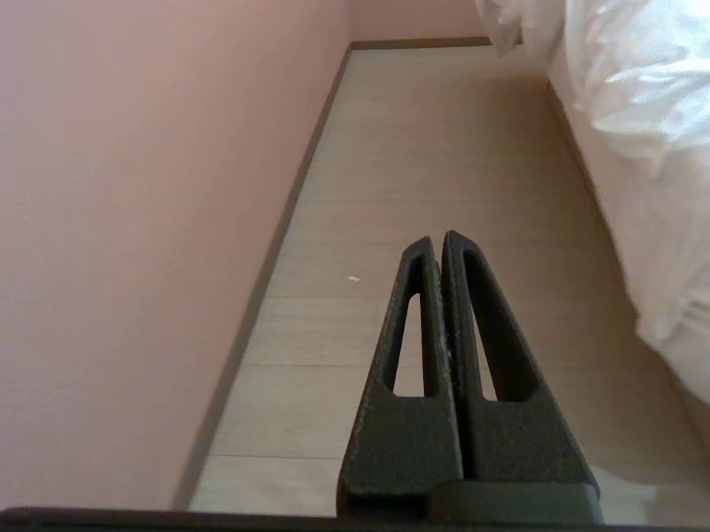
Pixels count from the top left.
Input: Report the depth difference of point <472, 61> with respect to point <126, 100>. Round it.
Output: By about 5 feet.
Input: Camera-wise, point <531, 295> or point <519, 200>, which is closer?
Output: It's point <531, 295>.
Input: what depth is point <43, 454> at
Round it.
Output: 2 feet or so.
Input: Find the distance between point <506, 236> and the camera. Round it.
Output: I'd estimate 4 feet.
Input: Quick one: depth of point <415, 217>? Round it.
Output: That's 4 feet.
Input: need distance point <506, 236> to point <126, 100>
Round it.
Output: Estimated: 3 feet.
